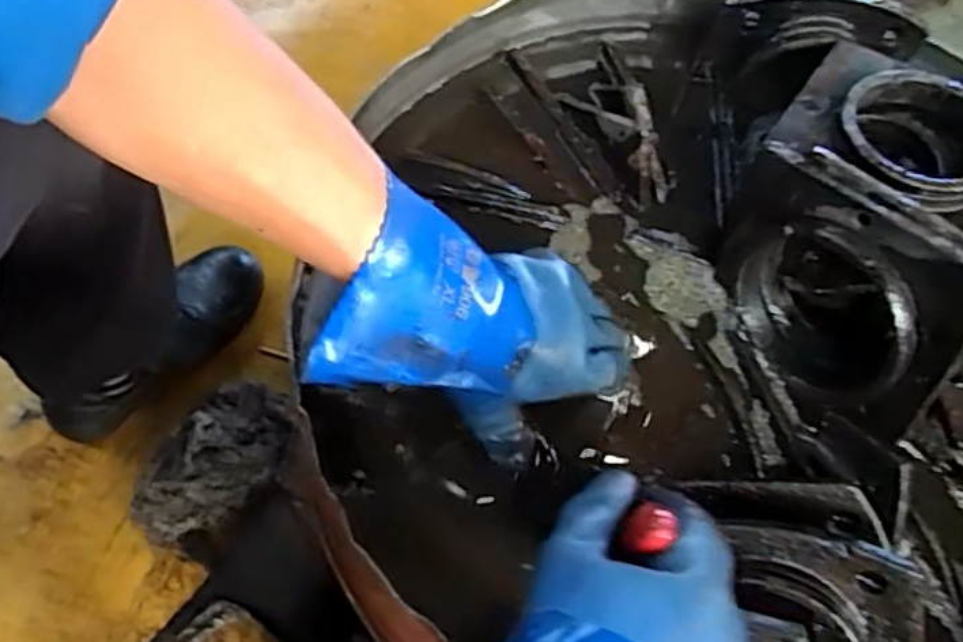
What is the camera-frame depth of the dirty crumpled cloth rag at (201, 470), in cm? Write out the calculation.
Edge pixels: (278, 391), (154, 543)
Actual size across the view ≈ 20.4 cm
Apparent size = √((278 − 154)² + (543 − 391)²) = 196 px
Focal length ≈ 840 px
Depth = focal length × actual size ÷ apparent size = 840 × 20.4 ÷ 196 = 87.4 cm
